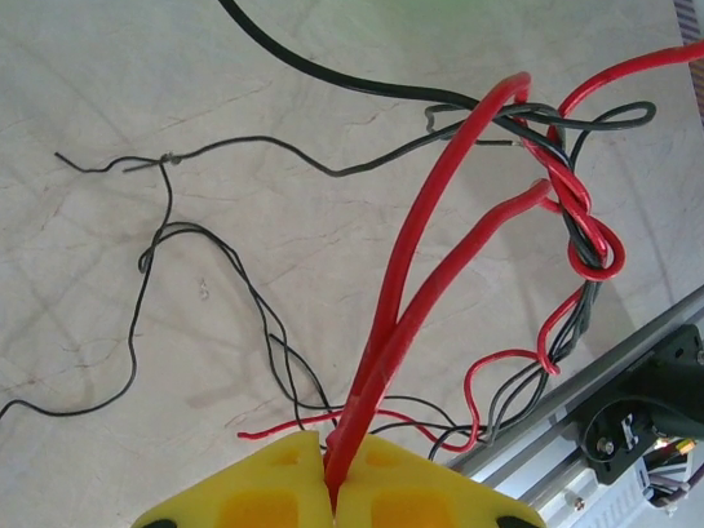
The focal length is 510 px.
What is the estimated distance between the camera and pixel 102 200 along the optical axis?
0.794ft

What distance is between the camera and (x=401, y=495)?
0.233 feet

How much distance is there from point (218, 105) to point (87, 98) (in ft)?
0.219

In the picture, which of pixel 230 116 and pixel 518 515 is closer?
pixel 518 515

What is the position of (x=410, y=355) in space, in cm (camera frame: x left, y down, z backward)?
(-3.8, 6.0, -33.3)

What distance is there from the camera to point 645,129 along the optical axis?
0.512 m

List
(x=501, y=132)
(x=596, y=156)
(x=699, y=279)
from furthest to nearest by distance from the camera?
(x=699, y=279) > (x=596, y=156) > (x=501, y=132)

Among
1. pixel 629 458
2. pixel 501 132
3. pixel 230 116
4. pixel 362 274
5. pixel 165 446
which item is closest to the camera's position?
pixel 165 446

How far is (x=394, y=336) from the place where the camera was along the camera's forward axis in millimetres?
73

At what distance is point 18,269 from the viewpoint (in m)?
0.221

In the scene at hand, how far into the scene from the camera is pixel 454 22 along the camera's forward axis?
1.253ft

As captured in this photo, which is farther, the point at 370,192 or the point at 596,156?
the point at 596,156

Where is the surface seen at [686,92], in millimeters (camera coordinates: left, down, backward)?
(-363, -187, -565)

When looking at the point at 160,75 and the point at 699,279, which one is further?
the point at 699,279

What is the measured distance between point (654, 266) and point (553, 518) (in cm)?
26.1

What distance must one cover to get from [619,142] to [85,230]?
1.521 ft

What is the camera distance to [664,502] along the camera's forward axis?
0.470m

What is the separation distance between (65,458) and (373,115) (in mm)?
262

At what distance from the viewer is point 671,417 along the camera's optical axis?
1.387 feet

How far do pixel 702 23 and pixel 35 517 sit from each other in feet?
2.605

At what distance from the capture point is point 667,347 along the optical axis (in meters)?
0.484

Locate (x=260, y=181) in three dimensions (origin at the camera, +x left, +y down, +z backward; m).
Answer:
(0.052, -0.047, -0.288)

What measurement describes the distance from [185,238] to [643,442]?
419 mm
